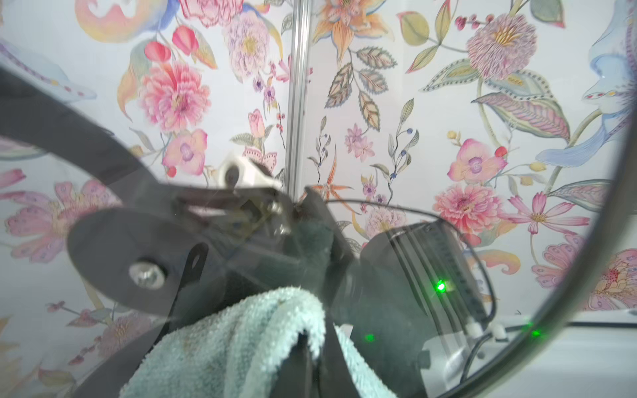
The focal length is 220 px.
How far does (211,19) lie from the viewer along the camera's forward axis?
1.432ft

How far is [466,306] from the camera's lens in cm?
13.7

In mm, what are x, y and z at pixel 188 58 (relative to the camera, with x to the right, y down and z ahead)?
(-242, -242, 424)

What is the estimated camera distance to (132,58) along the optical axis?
14.26 inches

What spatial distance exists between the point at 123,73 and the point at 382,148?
0.521m

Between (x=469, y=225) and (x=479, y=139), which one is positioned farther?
(x=469, y=225)

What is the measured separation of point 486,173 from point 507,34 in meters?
0.229

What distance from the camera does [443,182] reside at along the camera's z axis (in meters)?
0.498

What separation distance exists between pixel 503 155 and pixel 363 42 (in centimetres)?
37.8

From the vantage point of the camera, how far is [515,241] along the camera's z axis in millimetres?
446

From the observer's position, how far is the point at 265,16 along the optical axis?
0.527 meters

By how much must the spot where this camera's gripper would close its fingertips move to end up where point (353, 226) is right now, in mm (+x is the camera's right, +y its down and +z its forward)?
(113, 39, 565)

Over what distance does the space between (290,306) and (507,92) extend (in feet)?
1.730

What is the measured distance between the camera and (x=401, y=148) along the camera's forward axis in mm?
533

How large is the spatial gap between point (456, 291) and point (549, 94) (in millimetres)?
442

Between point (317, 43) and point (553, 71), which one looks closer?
point (553, 71)

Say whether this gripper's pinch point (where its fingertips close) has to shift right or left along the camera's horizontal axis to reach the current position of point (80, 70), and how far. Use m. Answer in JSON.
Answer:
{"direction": "left", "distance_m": 0.338}

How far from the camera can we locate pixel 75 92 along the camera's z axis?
32.2 cm

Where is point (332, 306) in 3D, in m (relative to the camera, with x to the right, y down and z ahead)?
(0.009, 0.057, 0.121)

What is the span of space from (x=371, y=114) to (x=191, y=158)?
0.429 metres

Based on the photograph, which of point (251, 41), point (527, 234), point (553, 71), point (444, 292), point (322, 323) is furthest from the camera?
point (251, 41)

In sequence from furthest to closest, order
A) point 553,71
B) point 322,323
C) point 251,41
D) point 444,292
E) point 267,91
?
1. point 267,91
2. point 251,41
3. point 553,71
4. point 444,292
5. point 322,323

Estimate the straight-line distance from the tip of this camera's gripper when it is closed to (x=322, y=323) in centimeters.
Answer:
1.6

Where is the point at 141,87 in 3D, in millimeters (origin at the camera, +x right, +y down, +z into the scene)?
(-298, -172, 381)

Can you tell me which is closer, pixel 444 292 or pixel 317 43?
pixel 444 292

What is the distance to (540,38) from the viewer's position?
36.6 centimetres

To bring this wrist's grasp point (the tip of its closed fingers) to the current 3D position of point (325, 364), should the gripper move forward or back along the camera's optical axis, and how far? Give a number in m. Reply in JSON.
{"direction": "back", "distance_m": 0.030}
